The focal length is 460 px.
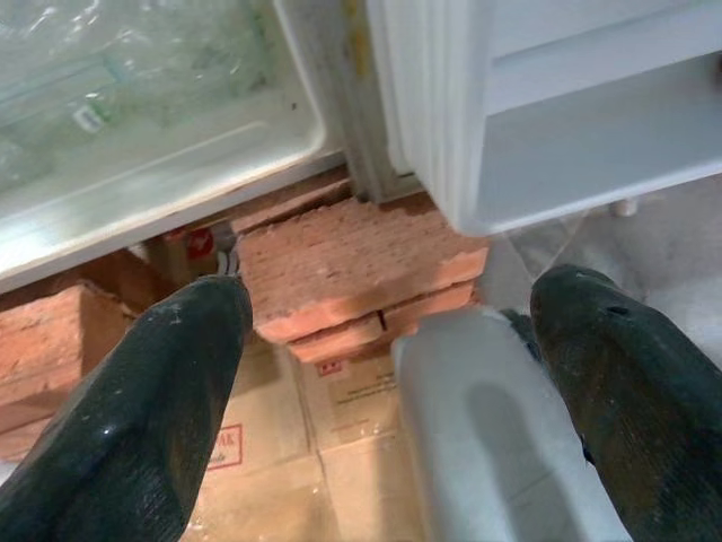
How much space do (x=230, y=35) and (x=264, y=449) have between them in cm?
44.2

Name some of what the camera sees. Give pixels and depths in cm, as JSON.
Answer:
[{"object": "fridge", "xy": [170, 136], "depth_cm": 40.7}]

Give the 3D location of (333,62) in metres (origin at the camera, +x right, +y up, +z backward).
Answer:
(-0.015, 0.113, -0.248)

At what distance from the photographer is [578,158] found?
0.894 ft

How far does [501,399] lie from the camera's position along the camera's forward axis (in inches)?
7.30

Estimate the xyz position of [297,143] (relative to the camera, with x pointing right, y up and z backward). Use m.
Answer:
(-0.054, 0.107, -0.387)

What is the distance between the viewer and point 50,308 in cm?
42.5

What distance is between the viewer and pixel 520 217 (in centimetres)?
26.6

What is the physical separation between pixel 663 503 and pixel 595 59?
0.174 m

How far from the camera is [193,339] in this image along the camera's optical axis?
71mm

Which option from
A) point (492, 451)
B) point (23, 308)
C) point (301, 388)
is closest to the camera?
point (492, 451)

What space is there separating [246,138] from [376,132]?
14.9 centimetres

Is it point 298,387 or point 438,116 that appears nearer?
point 438,116

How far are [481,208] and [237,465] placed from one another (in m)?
0.446

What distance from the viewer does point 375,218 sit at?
40.4 centimetres

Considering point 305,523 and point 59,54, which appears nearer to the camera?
point 59,54

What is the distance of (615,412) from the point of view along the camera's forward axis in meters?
0.072

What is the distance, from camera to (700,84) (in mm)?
284
